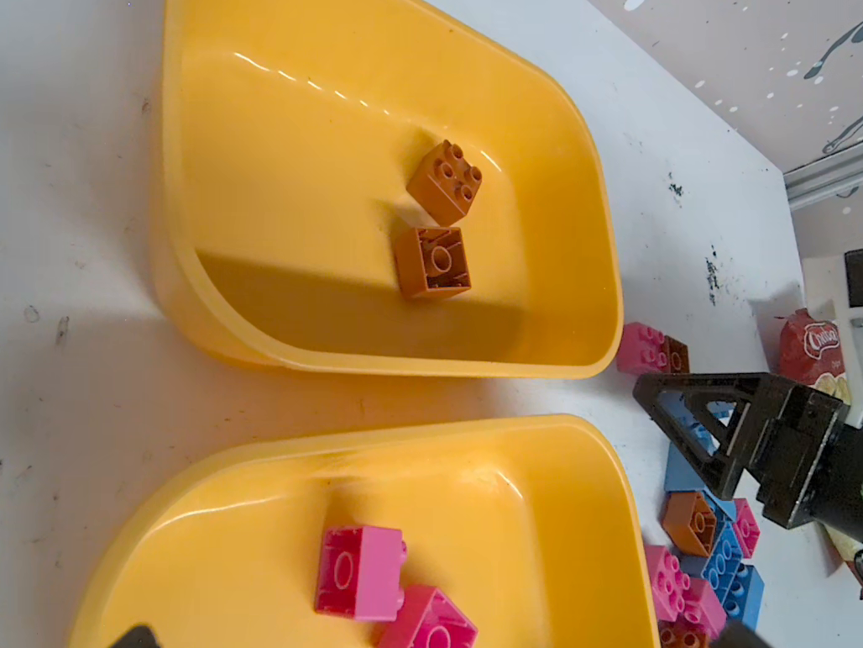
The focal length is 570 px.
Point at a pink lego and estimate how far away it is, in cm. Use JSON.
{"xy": [423, 645], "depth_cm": 23.6}
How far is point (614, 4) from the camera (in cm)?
55.2
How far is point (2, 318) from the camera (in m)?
0.188
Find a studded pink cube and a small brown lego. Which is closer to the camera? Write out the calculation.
Studded pink cube: at (669, 582), depth: about 36.5 cm
Small brown lego: at (446, 183), depth: about 30.9 cm
Depths: 30.9 < 36.5
Closer: small brown lego
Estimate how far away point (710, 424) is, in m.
0.333
